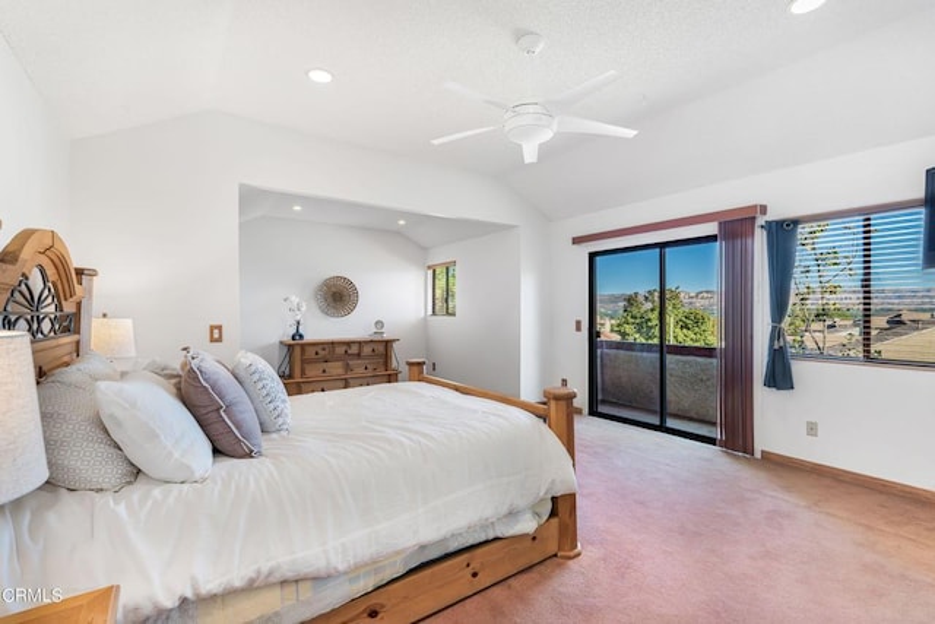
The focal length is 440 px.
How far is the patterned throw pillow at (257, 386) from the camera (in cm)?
197.0
